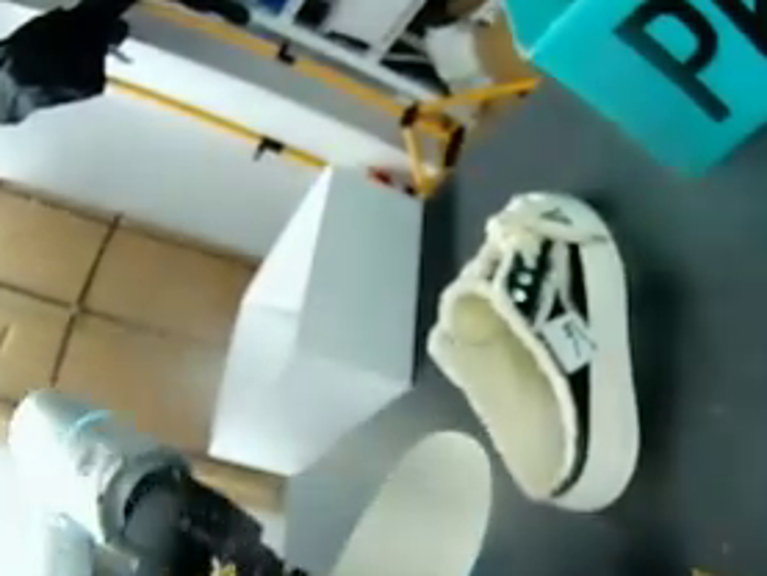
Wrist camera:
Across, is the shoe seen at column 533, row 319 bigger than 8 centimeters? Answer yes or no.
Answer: yes
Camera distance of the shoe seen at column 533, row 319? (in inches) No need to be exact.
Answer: 14 inches
